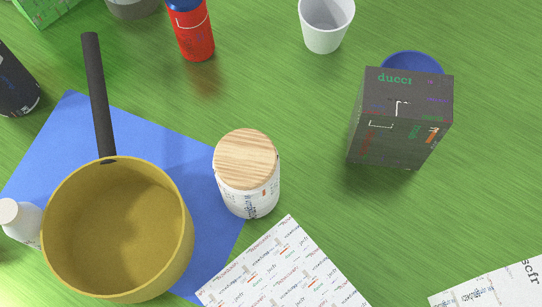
Prompt: How far away does point (x=387, y=129) sit from the point where this was shot, in cm? Leave out the unit.
Response: 63.3

Prompt: Report the depth difference of the pot at (x=115, y=215) with respect to the box at (x=399, y=117). Use cm. Leave out the unit.
Response: 12.6

Prompt: How far away from the viewer does the jar at (x=247, y=173) sit, in cm? Leave out the unit.
Response: 60.1

Prompt: How far is point (x=174, y=8) from where the picture was taken, in cm? Leave out the unit.
Response: 69.1

